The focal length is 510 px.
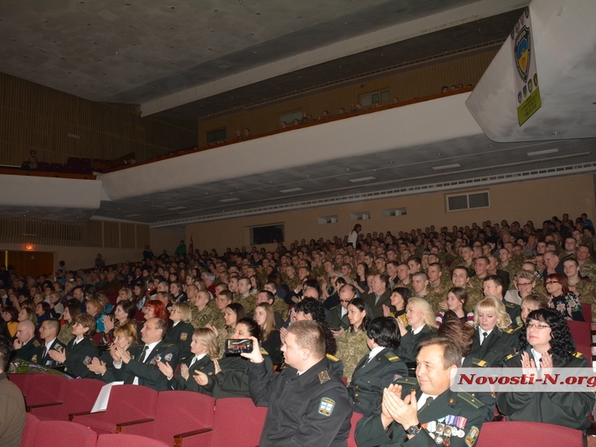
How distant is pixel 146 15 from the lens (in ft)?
35.0

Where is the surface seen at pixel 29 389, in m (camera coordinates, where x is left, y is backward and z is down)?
(2.14, -4.08, 1.32)

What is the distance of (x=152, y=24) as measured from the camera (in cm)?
1107

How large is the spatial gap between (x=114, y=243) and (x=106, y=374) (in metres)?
13.1

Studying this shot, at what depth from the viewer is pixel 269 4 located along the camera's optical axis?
1044 centimetres

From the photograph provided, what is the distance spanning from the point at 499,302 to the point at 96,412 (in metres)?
2.86

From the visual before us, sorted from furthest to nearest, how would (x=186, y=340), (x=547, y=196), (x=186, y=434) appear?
(x=547, y=196), (x=186, y=340), (x=186, y=434)

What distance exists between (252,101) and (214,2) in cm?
563

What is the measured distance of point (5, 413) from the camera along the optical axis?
98.4 inches

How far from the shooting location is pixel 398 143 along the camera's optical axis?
31.2ft

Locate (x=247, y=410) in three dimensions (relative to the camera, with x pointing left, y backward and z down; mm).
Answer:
(275, -2788, 1014)

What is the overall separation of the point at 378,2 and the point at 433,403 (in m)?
10.0

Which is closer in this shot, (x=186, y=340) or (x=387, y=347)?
(x=387, y=347)

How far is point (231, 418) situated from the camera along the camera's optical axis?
2.82m

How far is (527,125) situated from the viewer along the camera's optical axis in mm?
7392

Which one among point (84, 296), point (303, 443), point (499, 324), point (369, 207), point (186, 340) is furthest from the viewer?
point (369, 207)

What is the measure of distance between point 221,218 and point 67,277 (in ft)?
18.0

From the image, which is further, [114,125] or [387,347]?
[114,125]

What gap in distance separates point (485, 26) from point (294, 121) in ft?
15.7

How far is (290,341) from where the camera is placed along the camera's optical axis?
2.36 m

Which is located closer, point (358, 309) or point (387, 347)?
point (387, 347)

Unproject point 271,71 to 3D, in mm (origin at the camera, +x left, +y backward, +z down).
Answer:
(687, -13392, -3954)

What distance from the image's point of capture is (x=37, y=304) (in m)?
7.95
